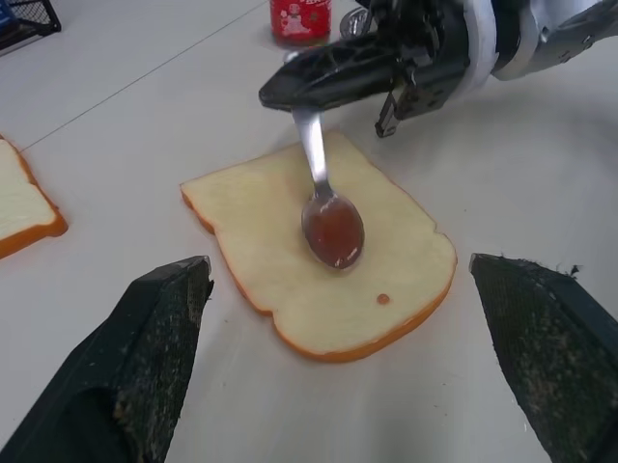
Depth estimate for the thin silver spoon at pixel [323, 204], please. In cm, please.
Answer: Roughly 20 cm
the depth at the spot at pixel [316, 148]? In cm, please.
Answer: Roughly 20 cm
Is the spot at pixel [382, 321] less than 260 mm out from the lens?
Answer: Yes
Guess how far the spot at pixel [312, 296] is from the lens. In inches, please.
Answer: Roughly 7 in
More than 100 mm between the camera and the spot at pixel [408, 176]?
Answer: Yes
